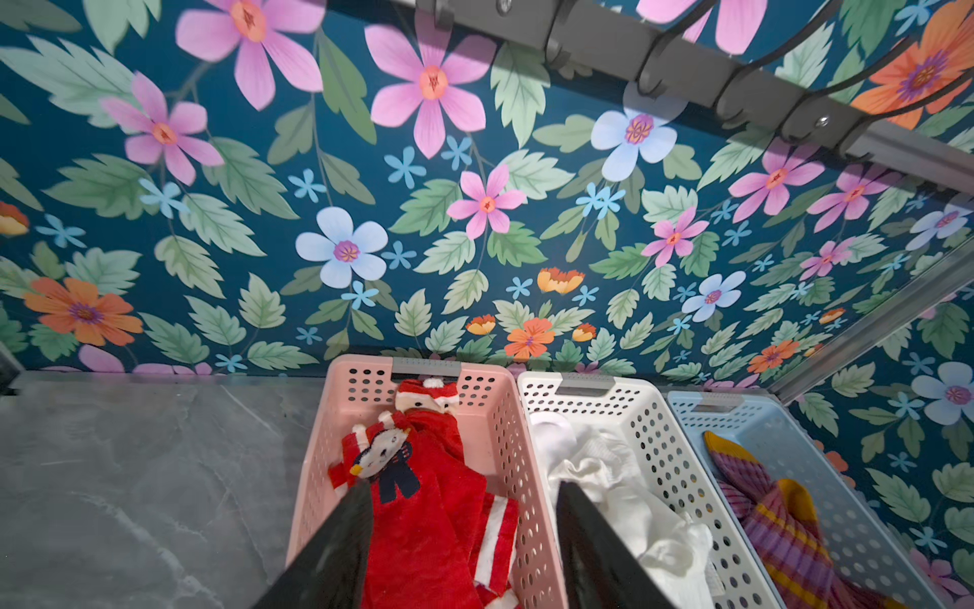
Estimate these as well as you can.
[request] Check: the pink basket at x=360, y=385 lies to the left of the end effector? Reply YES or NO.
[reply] YES
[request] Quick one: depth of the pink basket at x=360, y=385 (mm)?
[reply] 390 millimeters
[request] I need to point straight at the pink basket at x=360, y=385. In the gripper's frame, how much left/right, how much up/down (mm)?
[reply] 126 millimeters left / 164 millimeters down
